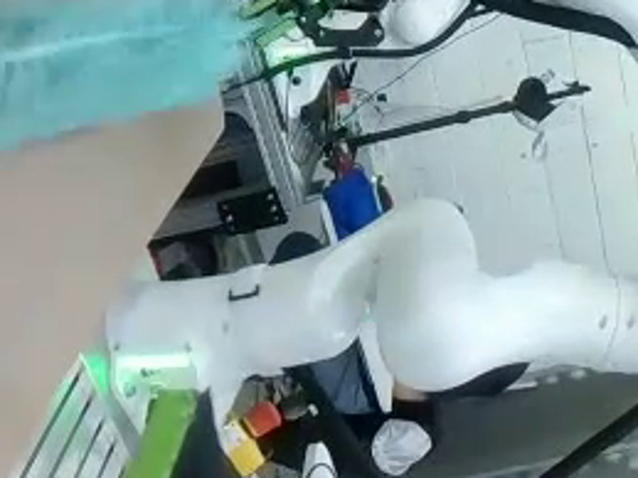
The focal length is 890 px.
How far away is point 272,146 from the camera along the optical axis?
55.58 inches

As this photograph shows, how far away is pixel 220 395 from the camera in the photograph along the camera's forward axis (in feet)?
3.051

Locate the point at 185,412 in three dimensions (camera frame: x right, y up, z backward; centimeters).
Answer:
(-2.1, -2.6, -13.4)

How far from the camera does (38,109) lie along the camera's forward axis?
20.53 inches

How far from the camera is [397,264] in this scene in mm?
872

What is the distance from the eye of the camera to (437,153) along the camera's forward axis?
9.390 ft

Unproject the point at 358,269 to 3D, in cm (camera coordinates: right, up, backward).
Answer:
(3.9, -3.1, -90.8)

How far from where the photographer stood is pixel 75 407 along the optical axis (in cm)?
83.1

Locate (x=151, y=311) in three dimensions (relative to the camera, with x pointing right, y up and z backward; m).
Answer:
(-0.179, -0.078, -0.941)

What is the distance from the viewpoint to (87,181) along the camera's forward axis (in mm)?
654

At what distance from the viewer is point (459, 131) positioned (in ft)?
9.263

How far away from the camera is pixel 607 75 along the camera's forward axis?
268.5 centimetres
